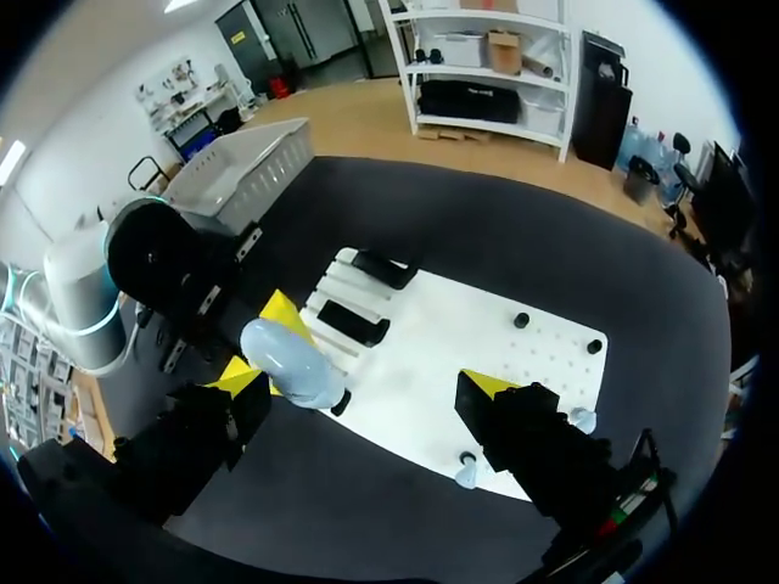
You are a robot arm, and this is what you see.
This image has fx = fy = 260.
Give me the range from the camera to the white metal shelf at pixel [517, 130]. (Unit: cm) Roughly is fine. 133
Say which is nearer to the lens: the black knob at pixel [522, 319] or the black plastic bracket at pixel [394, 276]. black knob
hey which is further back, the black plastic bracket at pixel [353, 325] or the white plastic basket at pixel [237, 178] white plastic basket
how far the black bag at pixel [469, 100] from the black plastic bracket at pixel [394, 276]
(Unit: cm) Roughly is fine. 181
